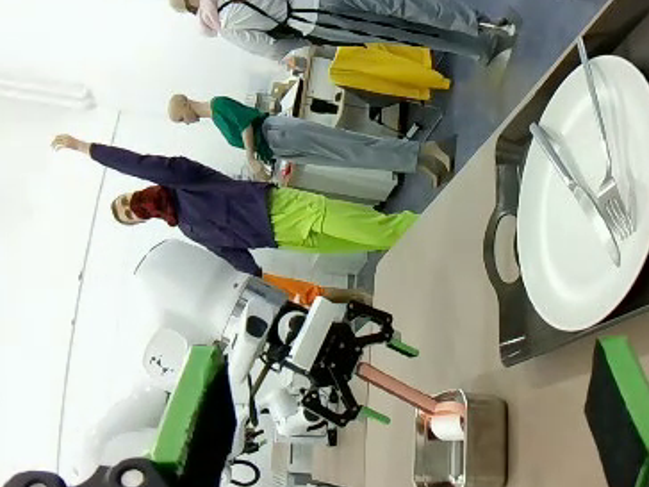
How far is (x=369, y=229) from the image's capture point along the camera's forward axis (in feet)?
9.749

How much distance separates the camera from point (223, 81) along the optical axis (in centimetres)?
504.2

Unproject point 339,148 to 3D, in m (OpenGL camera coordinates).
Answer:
(0.077, 0.502, -3.432)

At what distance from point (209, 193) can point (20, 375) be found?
8.568ft

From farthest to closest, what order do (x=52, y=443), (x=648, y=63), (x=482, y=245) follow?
(x=52, y=443), (x=482, y=245), (x=648, y=63)

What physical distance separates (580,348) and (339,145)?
2.924m

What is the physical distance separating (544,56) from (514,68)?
0.320 metres

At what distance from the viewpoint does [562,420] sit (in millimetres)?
584

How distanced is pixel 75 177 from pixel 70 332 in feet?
4.218

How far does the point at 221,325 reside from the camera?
72.9cm

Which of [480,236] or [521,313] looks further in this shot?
[480,236]

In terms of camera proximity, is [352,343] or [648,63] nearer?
[648,63]

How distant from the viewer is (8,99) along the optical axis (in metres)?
5.088

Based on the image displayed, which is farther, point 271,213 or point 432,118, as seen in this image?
point 432,118

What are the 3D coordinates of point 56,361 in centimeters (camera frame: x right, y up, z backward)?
(-205.8, -91.1, -462.0)

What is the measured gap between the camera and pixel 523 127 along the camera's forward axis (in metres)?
0.703

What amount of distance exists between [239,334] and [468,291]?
33.8 centimetres

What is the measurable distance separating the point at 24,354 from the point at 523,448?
184.37 inches

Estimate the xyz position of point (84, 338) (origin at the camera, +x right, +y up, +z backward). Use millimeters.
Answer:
(-1854, -740, -4741)

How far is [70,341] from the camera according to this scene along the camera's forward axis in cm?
469.1

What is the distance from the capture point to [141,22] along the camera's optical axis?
443.5 centimetres

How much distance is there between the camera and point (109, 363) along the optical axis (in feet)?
15.555

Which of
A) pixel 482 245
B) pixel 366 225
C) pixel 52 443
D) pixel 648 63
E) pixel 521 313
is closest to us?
pixel 648 63
